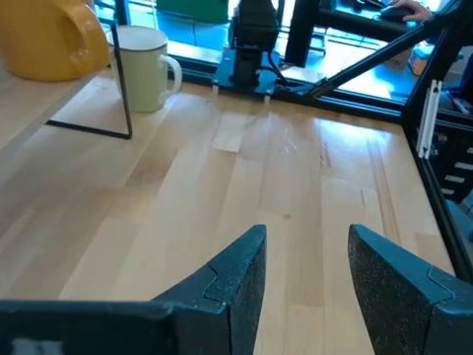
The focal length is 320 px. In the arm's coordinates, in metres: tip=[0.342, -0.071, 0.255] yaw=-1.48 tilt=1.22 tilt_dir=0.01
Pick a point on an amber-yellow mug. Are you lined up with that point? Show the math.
Amber-yellow mug: pixel (47, 35)
Going straight down, the gripper lands: below the picture
Offset right in the picture ~ -0.229 m
Offset up in the picture ~ 0.257 m
Picture right, in the arm's axes = (cos(yaw), sin(yaw)) = (cos(-1.48), sin(-1.48)) = (0.091, -0.996)
Picture up, in the arm's axes = (-sin(yaw), cos(yaw)) = (0.996, 0.091)
Move = offset right * picture right + offset up * picture up = -0.229 * (0.091, -0.996) + 0.257 * (0.996, 0.091) = (0.235, 0.251) m
Target = tip + move = (0.342, -0.071) + (0.235, 0.251) = (0.577, 0.180) m
Distance to move = sqrt(0.235**2 + 0.251**2) = 0.344 m
Lined up (within 0.02 m)? 0.344 >= 0.02, so no
